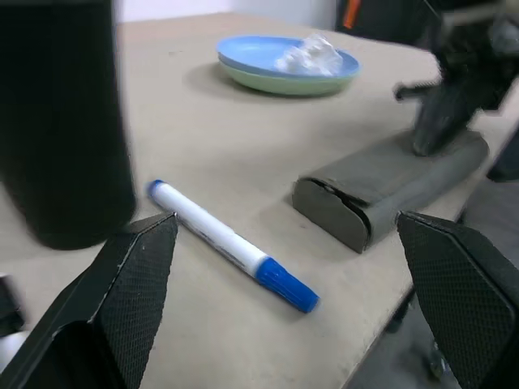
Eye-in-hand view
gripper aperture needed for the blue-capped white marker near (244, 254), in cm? 1.2
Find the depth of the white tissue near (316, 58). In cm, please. 37.6
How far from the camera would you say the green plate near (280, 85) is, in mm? 345
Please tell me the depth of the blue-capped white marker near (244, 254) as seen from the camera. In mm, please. 155
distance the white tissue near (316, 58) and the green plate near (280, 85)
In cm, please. 6.9
